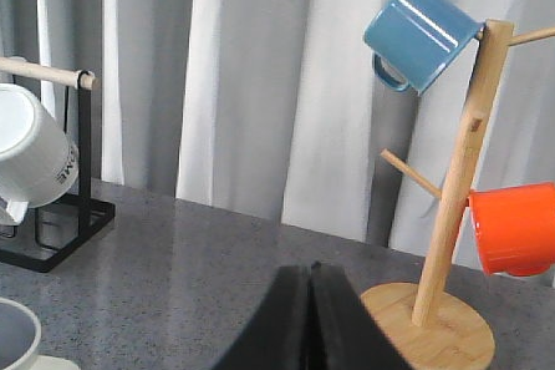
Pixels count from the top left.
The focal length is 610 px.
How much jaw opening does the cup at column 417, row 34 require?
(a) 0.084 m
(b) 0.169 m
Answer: (a) 0.084 m
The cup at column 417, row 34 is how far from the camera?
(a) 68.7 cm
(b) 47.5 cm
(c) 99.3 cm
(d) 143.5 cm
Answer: (b) 47.5 cm
